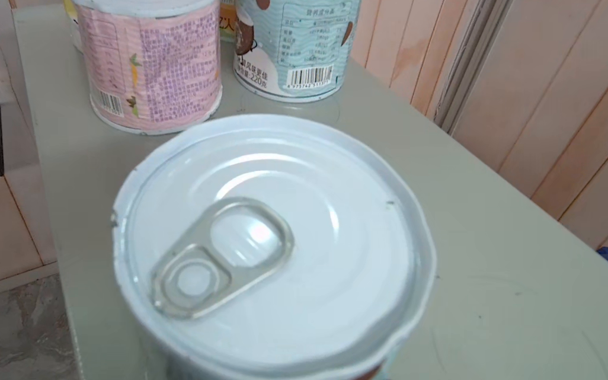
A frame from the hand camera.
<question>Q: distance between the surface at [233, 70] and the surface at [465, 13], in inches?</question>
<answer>24 in</answer>
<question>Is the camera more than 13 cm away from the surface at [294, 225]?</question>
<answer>No</answer>
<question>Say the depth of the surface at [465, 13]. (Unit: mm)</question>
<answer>724 mm</answer>
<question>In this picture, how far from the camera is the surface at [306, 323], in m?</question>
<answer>0.08 m</answer>
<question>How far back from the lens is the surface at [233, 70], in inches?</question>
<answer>10 in</answer>
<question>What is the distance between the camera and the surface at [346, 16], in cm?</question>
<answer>22 cm</answer>
